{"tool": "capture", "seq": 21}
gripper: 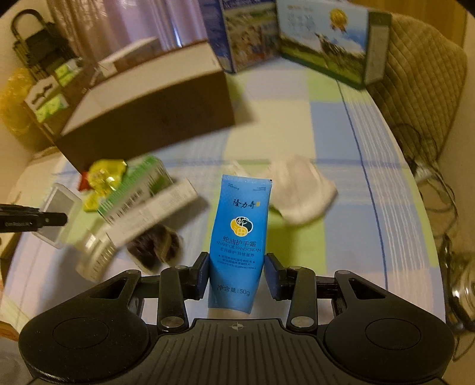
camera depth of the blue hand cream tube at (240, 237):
14.9 cm
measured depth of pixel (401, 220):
23.8 cm
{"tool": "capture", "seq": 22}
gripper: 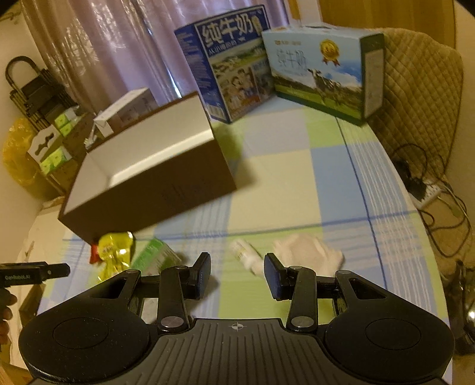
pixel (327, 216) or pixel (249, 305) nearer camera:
Pixel (249, 305)
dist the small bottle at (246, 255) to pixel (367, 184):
23.1 cm
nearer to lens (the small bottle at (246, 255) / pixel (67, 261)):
The small bottle at (246, 255)
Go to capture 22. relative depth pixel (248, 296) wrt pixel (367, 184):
-4.9 cm
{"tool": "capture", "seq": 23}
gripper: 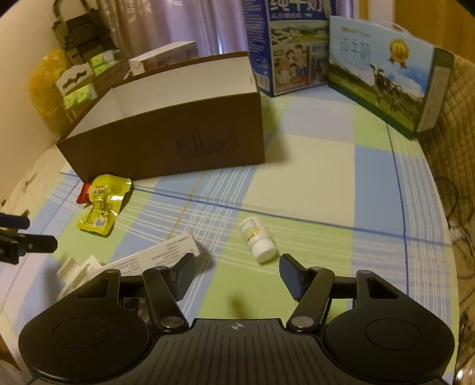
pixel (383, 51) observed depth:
27.9 cm
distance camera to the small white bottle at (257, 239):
22.9 cm
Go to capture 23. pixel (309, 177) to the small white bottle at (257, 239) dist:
13.3 cm
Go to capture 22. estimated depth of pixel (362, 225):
28.8 cm
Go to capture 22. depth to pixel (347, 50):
30.3 cm
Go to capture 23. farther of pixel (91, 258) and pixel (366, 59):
Pixel (366, 59)
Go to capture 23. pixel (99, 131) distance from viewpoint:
26.6 cm
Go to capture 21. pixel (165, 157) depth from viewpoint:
37.8 cm
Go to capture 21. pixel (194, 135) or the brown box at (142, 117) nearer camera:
The brown box at (142, 117)
